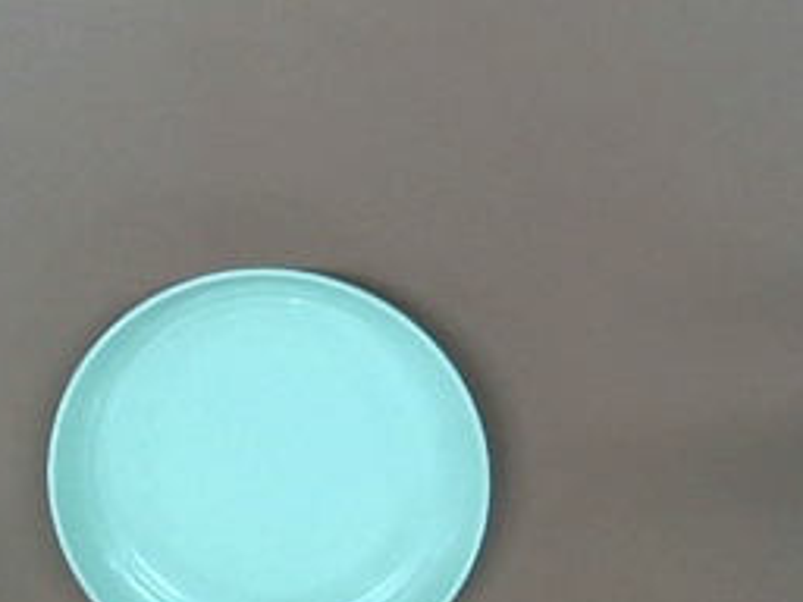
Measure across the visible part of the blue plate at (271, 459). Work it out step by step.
Actual size ≈ 19.9 cm
Opposite edges: (48, 479), (487, 479)
Apparent size = 487 - 48 = 439 px
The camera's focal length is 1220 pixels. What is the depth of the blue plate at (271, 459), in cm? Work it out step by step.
Distance from the camera = focal length × actual size / apparent size = 1220 × 19.9 / 439 = 55.3 cm
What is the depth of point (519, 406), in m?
0.561
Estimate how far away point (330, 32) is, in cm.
53.1
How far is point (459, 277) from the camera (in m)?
0.550
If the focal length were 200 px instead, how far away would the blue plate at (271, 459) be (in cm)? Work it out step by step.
Distance from the camera = focal length × actual size / apparent size = 200 × 19.9 / 439 = 9.1 cm
